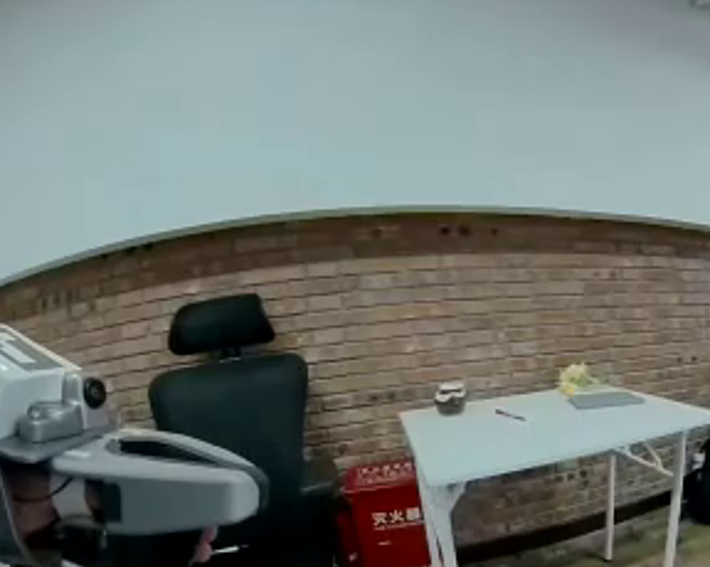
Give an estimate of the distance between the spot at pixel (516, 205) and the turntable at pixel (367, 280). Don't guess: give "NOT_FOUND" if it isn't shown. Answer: NOT_FOUND
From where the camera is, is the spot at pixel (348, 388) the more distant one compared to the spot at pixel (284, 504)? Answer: Yes
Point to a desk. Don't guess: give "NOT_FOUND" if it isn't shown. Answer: (555, 432)
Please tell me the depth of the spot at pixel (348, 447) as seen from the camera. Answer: About 1.31 m
